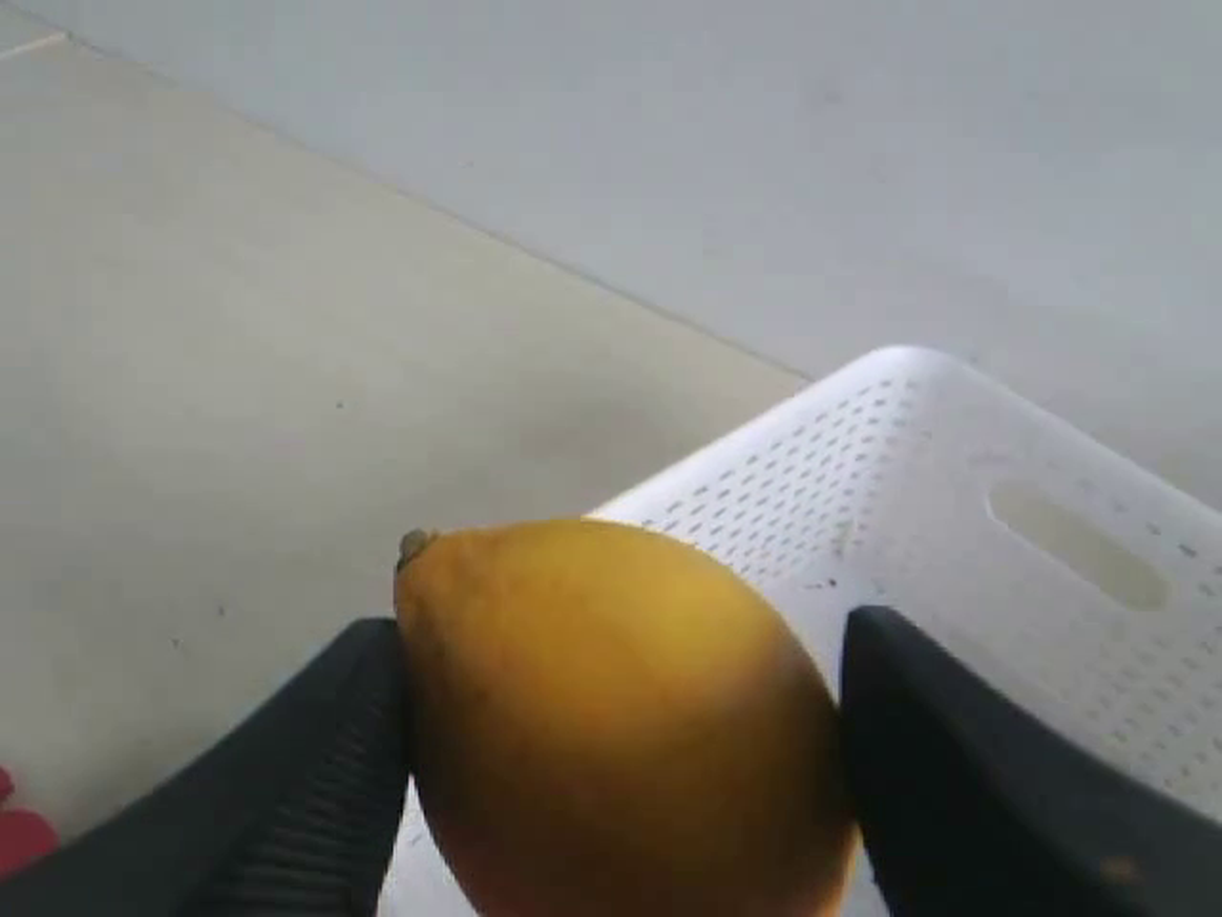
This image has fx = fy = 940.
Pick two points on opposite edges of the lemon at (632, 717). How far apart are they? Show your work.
Real size ~ 5.0 cm
Endpoints: (411, 717), (835, 717)
Size in the image = 835 - 411 = 424 px
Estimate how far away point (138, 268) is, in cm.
44.2
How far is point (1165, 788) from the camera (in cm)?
27.3
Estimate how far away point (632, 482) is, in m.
0.357
